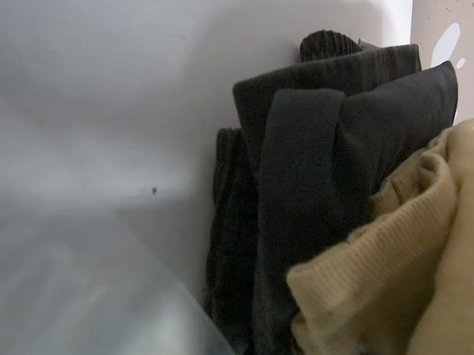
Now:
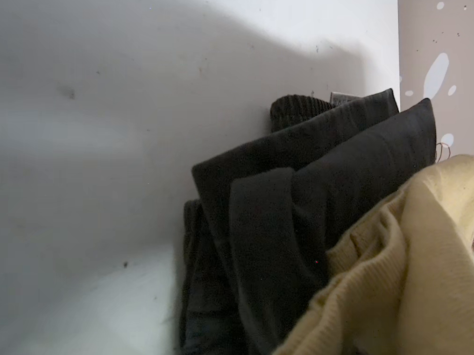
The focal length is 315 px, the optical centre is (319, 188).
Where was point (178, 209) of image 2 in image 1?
[211, 136]
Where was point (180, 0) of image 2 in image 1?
out of view
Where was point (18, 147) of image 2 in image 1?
[41, 20]
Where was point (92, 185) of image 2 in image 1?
[123, 89]
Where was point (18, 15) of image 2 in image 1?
out of view
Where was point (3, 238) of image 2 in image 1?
[22, 132]
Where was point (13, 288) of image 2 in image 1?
[34, 196]
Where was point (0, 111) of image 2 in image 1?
out of view
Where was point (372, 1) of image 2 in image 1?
out of view
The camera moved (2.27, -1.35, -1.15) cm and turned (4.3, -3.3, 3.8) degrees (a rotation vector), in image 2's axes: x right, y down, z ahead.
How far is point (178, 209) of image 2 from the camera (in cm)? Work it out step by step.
In image 1: (211, 136)
Lens distortion: small
Corrected for the turn = (211, 136) rotated by (-4.3, 3.3, -3.8) degrees = (229, 167)
Disparity in x = 229 - 178 = 51 px
Pixels from centre = 229 - 319 = -90 px
Depth = (focal length * move right - pixels from centre * move ahead) / disparity = (315 * 2.27 - (-90) * (-1.15)) / 51 = (715.05 - 103.5) / 51 = 611.55 / 51 = 12.0 cm
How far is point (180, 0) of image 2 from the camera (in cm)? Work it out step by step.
In image 1: out of view, so can't triangulate
Depth: about 12.4 cm
